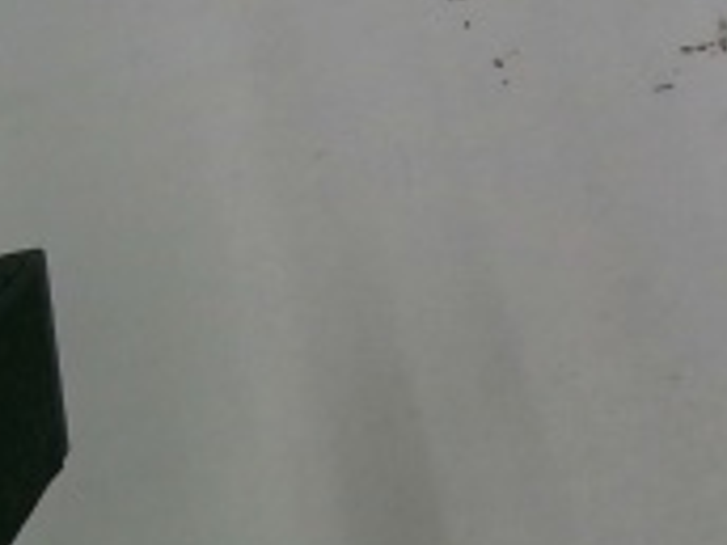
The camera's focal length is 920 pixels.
> So how far away from us is point (306, 479) in this picture, in cm?
20.4 centimetres
> camera to point (179, 213) distance pls
Use cm.
22.3 centimetres
> Quick one: depth of point (319, 449), in cm?
20.6 centimetres
> What's the distance from my viewpoint to point (78, 428), in cm?
21.0 centimetres
> What's the z-distance of point (390, 171) from the camera, in cm?
22.3 centimetres
